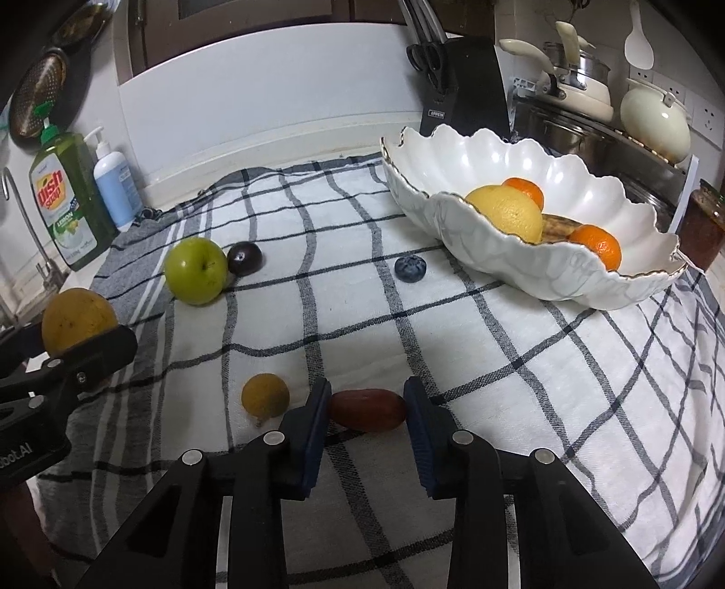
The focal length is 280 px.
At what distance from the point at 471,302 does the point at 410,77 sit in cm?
46.7

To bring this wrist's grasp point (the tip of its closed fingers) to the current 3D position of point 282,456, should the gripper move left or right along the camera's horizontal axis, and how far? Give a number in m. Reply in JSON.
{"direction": "left", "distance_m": 0.025}

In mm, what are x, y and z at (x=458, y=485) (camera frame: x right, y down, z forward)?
(24, 46, 61)

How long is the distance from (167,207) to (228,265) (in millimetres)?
296

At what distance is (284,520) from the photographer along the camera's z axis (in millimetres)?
92

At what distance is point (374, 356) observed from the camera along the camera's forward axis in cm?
15.0

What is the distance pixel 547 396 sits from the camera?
123 mm

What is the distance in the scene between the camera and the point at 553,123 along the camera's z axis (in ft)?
1.11

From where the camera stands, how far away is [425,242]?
22.0 centimetres

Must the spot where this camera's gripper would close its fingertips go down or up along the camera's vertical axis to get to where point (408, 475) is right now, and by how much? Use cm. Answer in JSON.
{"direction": "down", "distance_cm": 3.5}

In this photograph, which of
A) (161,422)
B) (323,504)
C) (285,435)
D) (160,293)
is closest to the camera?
(285,435)

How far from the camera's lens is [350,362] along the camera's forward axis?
14.8cm

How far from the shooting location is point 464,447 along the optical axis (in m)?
0.07

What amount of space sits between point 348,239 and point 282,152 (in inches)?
11.54

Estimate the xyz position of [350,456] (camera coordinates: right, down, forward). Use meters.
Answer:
(-0.007, 0.065, 0.114)

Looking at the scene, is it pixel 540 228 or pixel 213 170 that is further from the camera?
pixel 213 170

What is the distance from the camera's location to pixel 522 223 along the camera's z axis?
14.7cm

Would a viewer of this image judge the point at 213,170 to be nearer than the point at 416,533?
No

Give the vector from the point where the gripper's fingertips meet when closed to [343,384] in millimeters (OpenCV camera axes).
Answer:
(-13, 0, 9)

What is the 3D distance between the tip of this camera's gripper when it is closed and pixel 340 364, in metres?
0.02

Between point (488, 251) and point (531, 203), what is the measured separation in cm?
6.1

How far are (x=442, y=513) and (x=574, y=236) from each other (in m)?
0.20

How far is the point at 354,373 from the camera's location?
5.62 inches

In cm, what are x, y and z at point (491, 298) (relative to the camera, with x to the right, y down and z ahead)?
(8.3, -0.9, 17.4)

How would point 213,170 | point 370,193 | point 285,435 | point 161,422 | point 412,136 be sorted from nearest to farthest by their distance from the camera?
point 285,435
point 161,422
point 412,136
point 370,193
point 213,170

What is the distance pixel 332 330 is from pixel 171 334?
120 mm

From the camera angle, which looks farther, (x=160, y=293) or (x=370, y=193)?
(x=370, y=193)
